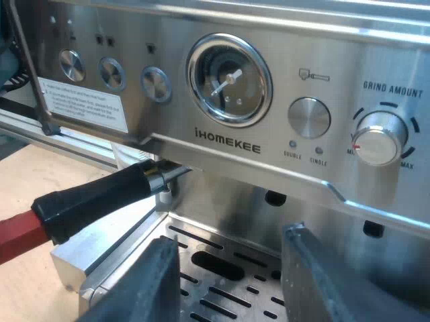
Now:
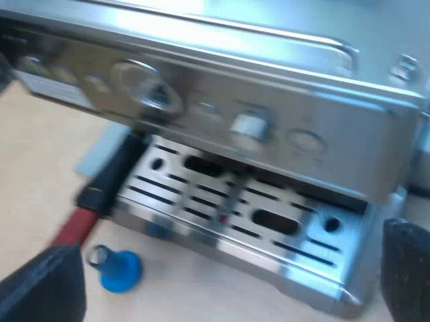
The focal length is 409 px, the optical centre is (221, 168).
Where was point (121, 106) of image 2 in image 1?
[173, 123]
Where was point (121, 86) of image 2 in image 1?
[188, 83]
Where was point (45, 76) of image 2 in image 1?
[79, 82]
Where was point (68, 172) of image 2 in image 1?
[39, 263]
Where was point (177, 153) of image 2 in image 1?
[187, 247]
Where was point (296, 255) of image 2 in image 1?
out of view
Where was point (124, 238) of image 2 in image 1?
out of view
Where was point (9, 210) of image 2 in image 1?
out of view
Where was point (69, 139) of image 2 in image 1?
hidden
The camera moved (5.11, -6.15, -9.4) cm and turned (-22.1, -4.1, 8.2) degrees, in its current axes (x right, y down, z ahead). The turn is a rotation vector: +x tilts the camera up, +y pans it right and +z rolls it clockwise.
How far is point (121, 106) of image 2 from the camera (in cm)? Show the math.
Match in image 1: (173, 123)
Lens distortion: small
With the camera's turn undone = (173, 123) rotated by (22.1, 4.1, -8.2) degrees = (180, -45)
Shift in y = -45 − 106 = -151 px
Pixels from centre = -45 − 168 = -213 px
Depth = (focal length × move down − pixels from centre × move ahead) / shift = (409 × (-6.15) − (-213) × (-9.4)) / (-151) = (-2515.35 − 2002.2) / (-151) = -4517.55 / (-151) = 29.9 cm
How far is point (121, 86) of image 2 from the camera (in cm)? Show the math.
Match in image 1: (188, 83)
Lens distortion: small
With the camera's turn undone = (188, 83) rotated by (22.1, 4.1, -8.2) degrees = (188, -100)
Shift in y = -100 − 86 = -186 px
Pixels from centre = -100 − 168 = -268 px
Depth = (focal length × move down − pixels from centre × move ahead) / shift = (409 × (-6.15) − (-268) × (-9.4)) / (-186) = (-2515.35 − 2519.2) / (-186) = -5034.55 / (-186) = 27.1 cm
